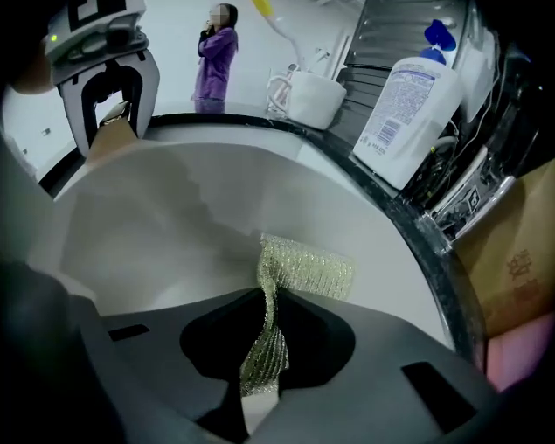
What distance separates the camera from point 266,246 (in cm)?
11.6

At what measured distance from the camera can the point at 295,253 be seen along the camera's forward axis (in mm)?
114

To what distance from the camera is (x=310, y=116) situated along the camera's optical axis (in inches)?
7.53

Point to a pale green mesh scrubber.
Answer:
(302,270)

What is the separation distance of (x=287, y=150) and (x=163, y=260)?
0.227 m

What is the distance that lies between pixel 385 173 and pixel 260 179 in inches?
5.11

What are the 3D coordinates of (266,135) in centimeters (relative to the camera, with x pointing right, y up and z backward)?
(-1.7, 13.5, -18.5)

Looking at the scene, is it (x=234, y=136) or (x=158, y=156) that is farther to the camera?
(x=234, y=136)

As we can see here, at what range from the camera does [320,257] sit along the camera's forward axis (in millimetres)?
113

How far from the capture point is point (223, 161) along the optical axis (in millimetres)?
94

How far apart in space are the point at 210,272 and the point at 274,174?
0.103 meters

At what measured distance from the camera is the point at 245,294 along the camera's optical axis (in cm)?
9.0

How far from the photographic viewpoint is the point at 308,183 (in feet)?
0.340

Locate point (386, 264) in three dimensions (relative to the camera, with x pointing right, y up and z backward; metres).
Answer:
(0.081, -0.031, -0.080)

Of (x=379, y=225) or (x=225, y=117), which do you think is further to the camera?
(x=225, y=117)

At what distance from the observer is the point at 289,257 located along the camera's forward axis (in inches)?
4.51

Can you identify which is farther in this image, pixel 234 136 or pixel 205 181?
pixel 234 136

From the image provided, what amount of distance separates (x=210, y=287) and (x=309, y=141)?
0.229 m
